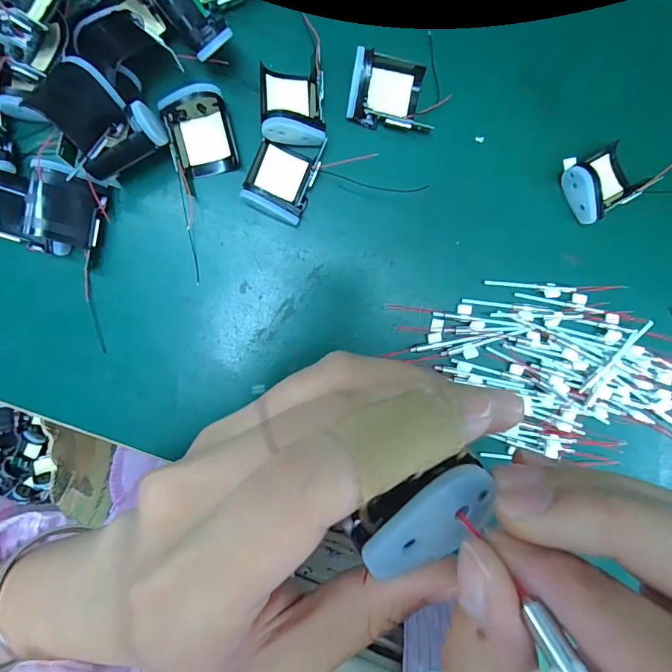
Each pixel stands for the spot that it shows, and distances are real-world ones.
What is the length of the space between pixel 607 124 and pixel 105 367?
34.4 cm

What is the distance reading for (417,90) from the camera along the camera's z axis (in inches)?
10.08

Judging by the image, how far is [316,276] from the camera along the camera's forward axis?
0.862ft

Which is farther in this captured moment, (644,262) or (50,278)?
(644,262)

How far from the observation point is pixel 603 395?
26.9cm

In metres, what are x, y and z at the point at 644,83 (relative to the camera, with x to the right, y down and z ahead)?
(0.195, -0.160, 0.269)

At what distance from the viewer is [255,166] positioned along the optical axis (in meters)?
0.245

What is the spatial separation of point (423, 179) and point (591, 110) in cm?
11.5

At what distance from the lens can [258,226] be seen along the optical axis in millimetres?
257

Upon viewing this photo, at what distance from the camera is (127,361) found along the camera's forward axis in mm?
256

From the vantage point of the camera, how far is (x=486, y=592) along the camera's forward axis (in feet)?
0.276

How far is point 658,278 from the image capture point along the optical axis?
0.277 m

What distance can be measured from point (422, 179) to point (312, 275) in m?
0.091

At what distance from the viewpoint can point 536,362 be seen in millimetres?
274

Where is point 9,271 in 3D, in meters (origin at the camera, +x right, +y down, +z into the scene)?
(-0.193, -0.038, 0.250)

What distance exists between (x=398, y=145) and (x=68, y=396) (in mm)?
249

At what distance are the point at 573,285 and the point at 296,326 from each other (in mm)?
180

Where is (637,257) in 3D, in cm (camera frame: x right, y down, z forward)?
(19.4, -5.1, 27.3)

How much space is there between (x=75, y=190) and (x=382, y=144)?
17.6 cm
